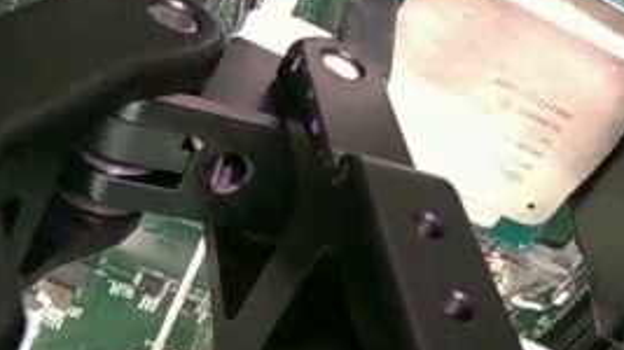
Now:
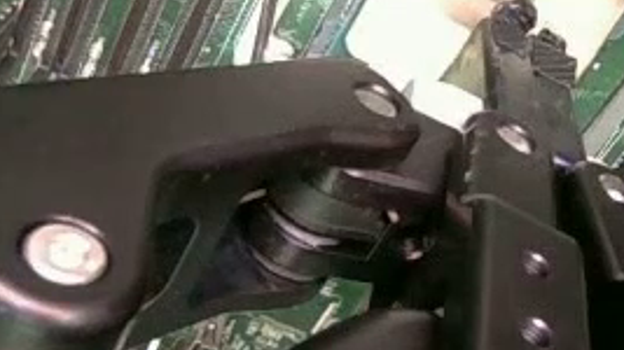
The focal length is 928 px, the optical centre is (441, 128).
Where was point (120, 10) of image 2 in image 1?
hidden
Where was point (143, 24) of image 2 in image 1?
hidden
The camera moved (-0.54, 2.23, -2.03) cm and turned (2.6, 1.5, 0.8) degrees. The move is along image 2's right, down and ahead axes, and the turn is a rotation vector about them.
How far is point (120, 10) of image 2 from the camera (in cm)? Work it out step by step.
Match in image 1: hidden, so can't triangulate
Depth ≈ 17.6 cm
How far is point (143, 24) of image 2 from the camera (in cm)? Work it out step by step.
Match in image 1: hidden, so can't triangulate
Depth ≈ 17.8 cm
